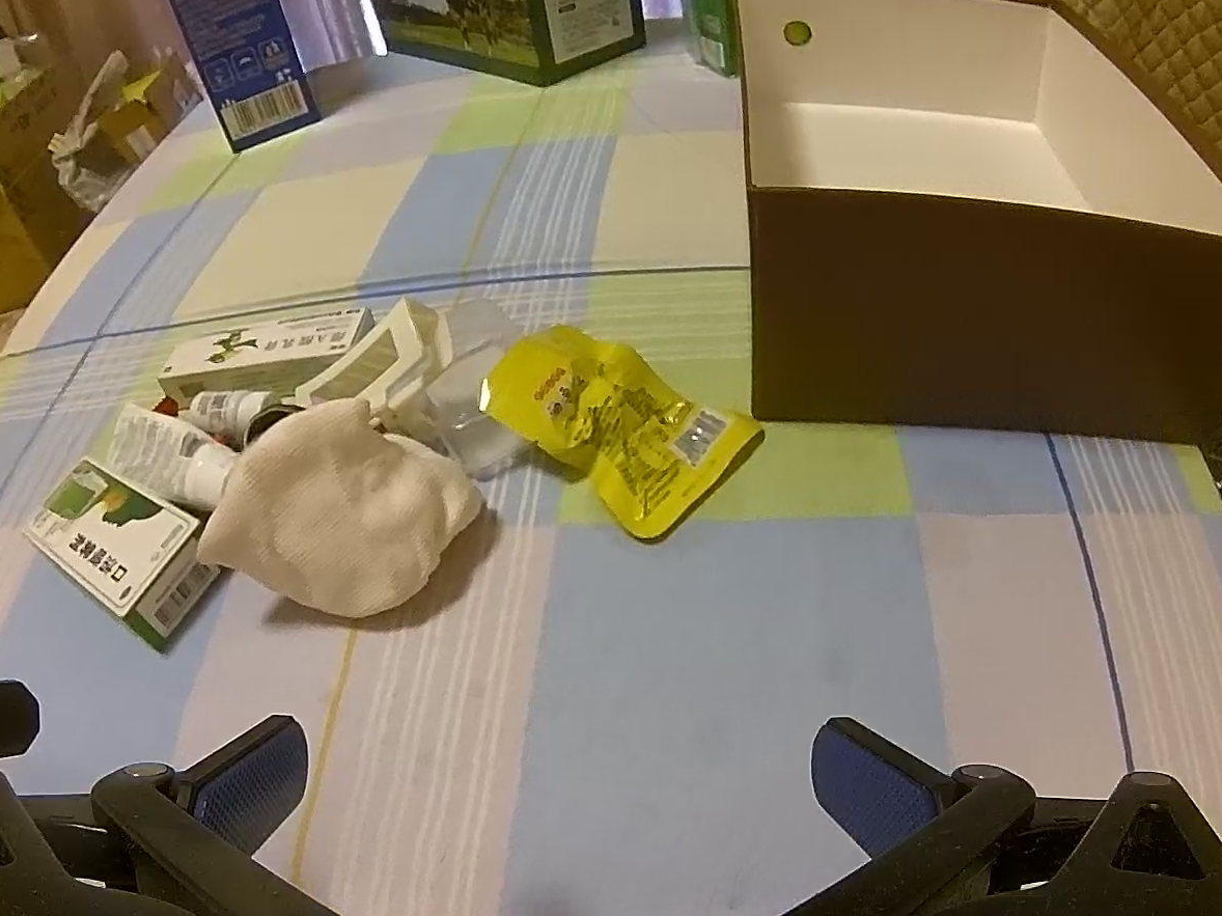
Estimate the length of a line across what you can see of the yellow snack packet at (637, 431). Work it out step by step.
Real span ≈ 10.4 cm
Edges: (525, 337), (707, 489)
Span in the image = √((707 − 525)² + (489 − 337)²) = 237 px
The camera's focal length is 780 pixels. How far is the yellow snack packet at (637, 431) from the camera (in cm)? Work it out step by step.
Depth = focal length × real span ÷ span in the image = 780 × 10.4 ÷ 237 = 34.2 cm
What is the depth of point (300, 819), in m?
0.261
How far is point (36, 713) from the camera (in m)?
0.161
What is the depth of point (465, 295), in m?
0.428
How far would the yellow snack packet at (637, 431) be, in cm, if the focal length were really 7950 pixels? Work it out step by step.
Depth = focal length × real span ÷ span in the image = 7950 × 10.4 ÷ 237 = 348.9 cm
